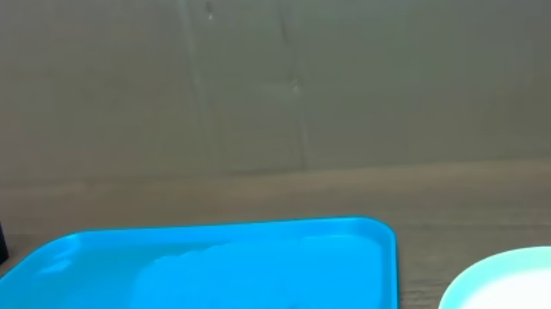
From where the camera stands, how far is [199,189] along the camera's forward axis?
0.67m

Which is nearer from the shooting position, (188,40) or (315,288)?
(315,288)

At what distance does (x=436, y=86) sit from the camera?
0.57m

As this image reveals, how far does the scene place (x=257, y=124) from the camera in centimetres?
66.2

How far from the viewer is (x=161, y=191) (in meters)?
0.69

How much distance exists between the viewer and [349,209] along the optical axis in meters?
0.53

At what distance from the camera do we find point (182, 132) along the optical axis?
27.67 inches

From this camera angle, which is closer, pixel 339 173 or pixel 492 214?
pixel 492 214

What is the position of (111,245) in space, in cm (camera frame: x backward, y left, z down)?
(-54.5, 19.2, 10.9)

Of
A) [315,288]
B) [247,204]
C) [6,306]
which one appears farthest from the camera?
[247,204]

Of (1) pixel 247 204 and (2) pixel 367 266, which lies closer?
(2) pixel 367 266

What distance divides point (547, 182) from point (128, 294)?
478 millimetres

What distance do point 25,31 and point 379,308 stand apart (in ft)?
2.16

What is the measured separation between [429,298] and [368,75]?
0.32 metres

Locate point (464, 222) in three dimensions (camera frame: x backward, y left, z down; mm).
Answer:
(-456, -199, 72)

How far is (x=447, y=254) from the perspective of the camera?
410 millimetres

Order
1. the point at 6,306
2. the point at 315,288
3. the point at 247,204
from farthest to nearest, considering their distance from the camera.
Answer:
the point at 247,204 > the point at 6,306 > the point at 315,288

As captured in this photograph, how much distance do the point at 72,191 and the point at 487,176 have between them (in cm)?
63.2

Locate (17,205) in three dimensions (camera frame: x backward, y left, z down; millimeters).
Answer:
(-741, 405, 82)

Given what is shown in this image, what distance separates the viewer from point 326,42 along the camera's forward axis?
59.1 centimetres

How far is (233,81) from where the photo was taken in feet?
2.13

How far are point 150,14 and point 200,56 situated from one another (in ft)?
0.29

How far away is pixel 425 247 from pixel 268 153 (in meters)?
0.31
